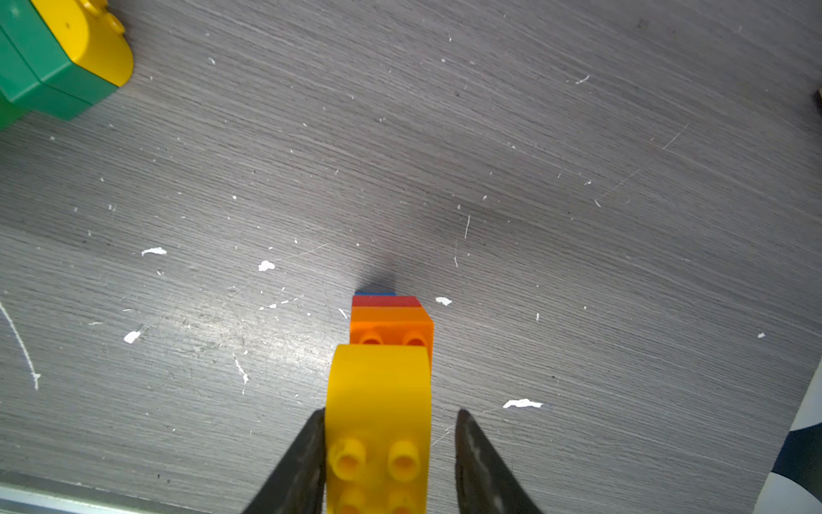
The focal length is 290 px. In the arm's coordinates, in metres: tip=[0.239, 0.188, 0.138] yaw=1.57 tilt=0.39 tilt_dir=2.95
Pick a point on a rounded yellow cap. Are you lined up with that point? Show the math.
Rounded yellow cap: at (378, 391)
Where the gripper would land: (398, 423)
Error right in the picture ≈ -0.006 m
Error up in the picture ≈ 0.017 m
Picture right, in the arm's axes = (cos(yaw), sin(yaw)) = (cos(1.57), sin(1.57)) = (0.001, 1.000)
Picture up, in the arm's axes = (-sin(yaw), cos(yaw)) = (-1.000, 0.001)
Move = error right × picture right + error up × picture up = -0.006 × (0.001, 1.000) + 0.017 × (-1.000, 0.001) = (-0.017, -0.006) m
Target = tip + move = (0.239, 0.188) + (-0.017, -0.006) = (0.222, 0.182) m
Distance to move = √((-0.017)² + (-0.006)²) = 0.018 m
Lined up (within 0.02 m)? 0.018 < 0.02, so yes
